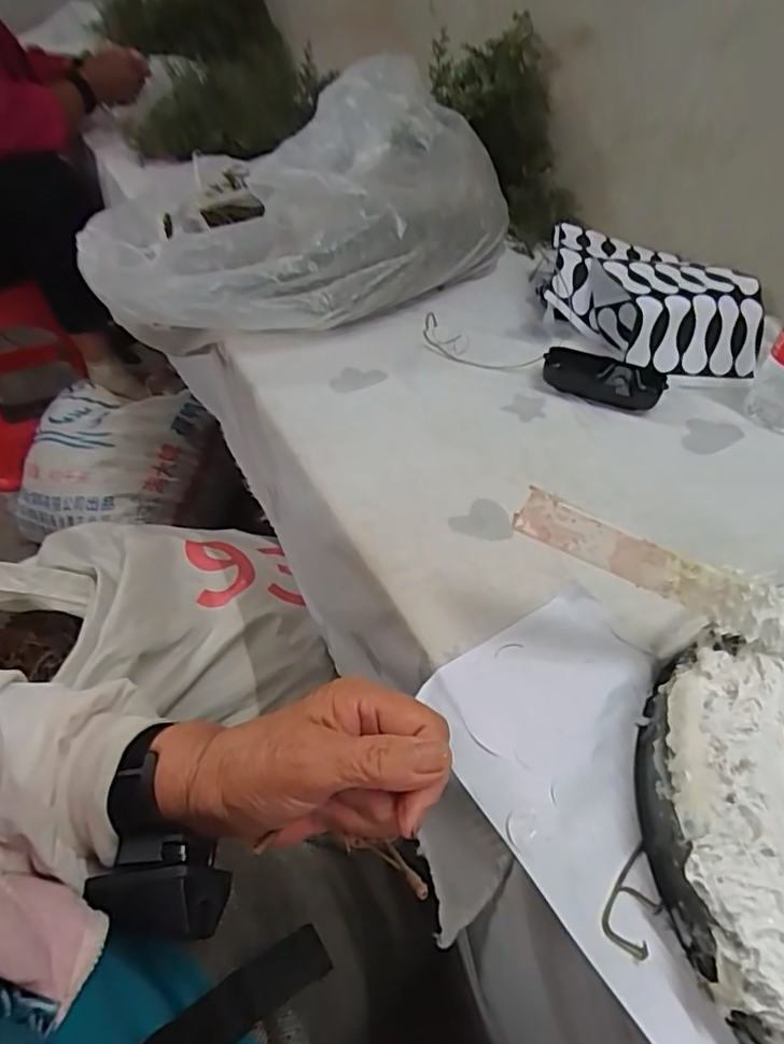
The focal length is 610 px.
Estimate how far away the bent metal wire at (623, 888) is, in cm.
28.5
